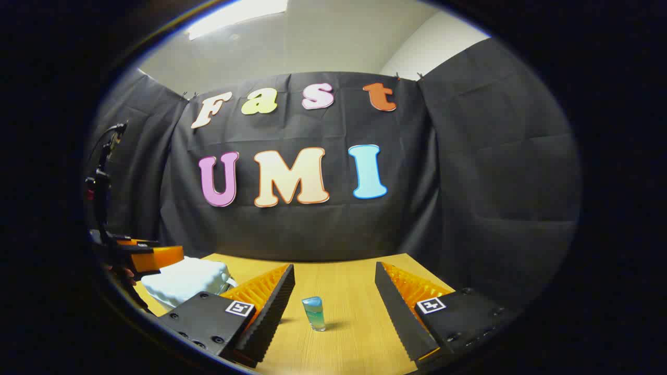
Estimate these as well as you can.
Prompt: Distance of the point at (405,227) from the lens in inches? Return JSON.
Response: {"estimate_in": 32.3}

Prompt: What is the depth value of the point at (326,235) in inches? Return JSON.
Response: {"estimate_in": 31.4}

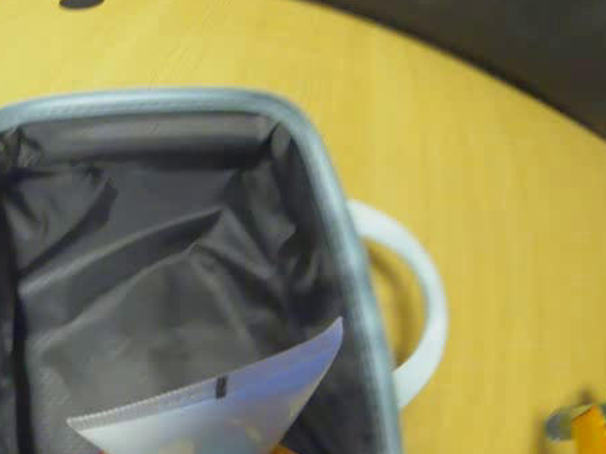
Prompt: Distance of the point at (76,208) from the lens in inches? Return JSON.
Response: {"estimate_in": 9.8}

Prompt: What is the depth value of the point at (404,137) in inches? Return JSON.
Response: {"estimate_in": 15.7}

